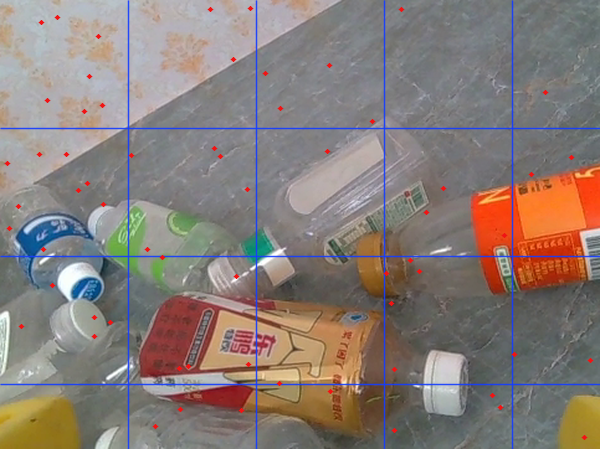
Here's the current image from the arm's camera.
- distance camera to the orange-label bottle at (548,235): 23.2 cm
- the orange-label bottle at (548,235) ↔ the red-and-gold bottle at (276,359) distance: 14.8 cm
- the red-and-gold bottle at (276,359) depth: 24.7 cm
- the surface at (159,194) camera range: 48.4 cm
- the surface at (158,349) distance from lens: 28.2 cm
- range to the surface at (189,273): 32.7 cm
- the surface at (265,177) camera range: 43.1 cm
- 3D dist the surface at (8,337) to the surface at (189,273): 16.6 cm
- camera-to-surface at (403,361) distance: 24.1 cm
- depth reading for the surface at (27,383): 34.3 cm
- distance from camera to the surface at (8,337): 37.5 cm
